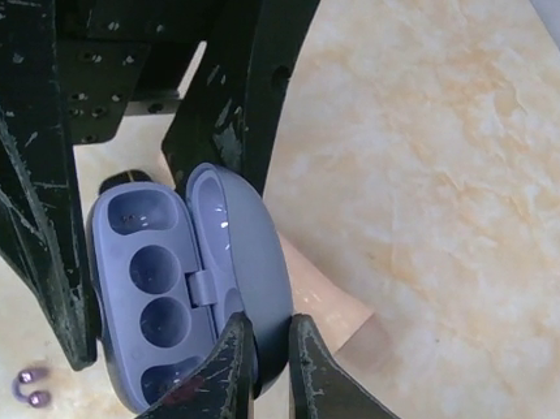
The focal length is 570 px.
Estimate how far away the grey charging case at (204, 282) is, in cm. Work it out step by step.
Actual span: about 4.9 cm
Edges: (99, 298), (287, 271)
Span in pixels = sqrt((287 - 99)^2 + (298 - 271)^2) = 190 px
Depth = focal length * actual span / span in pixels = 570 * 4.9 / 190 = 14.7 cm
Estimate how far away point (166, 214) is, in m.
0.153
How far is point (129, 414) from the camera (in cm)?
41.4
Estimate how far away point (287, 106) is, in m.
0.495
